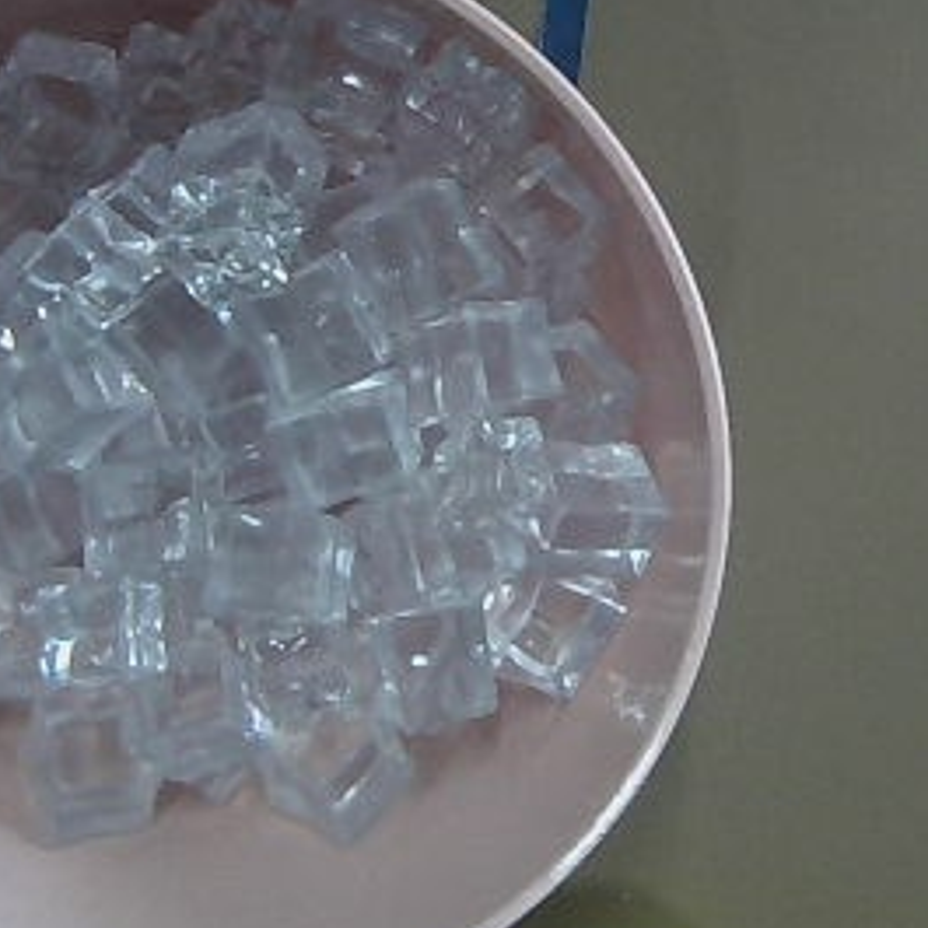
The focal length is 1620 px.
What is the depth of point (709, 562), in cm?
28.5
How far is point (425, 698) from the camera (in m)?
0.329
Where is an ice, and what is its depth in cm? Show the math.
Location: (96, 786)
Edge pixels: (22, 771), (143, 750)
Size in pixels = √((143 − 22)² + (771 − 750)²) = 123 px
Real size ≈ 2.7 cm
Distance from the camera = focal length × real size ÷ size in pixels = 1620 × 2.7 ÷ 123 = 35.6 cm
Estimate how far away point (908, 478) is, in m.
0.379
